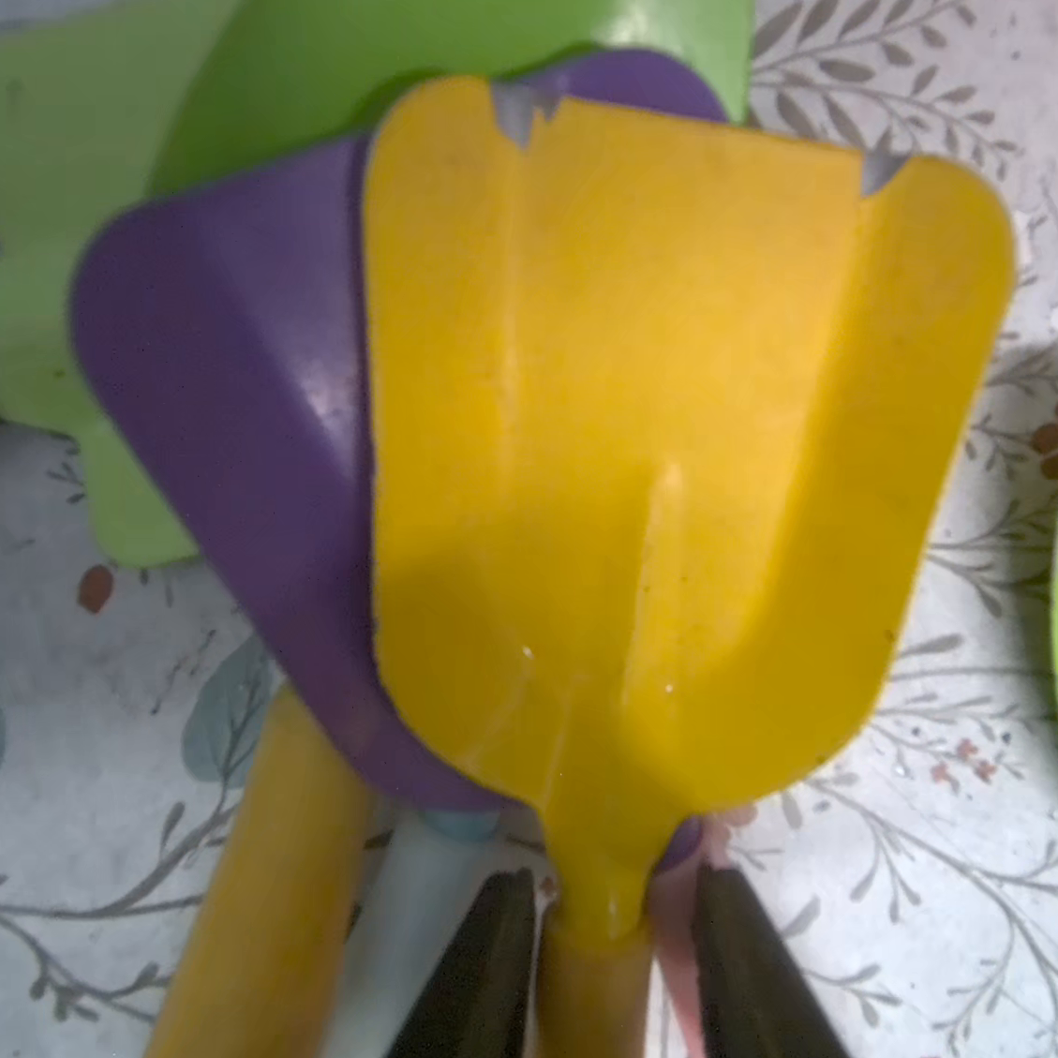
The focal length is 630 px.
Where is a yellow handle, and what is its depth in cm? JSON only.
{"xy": [233, 1045], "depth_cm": 9.0}
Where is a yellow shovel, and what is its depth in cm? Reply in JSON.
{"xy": [683, 319], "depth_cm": 7.6}
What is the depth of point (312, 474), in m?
0.070
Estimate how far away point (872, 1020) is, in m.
0.120
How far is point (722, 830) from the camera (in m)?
0.115
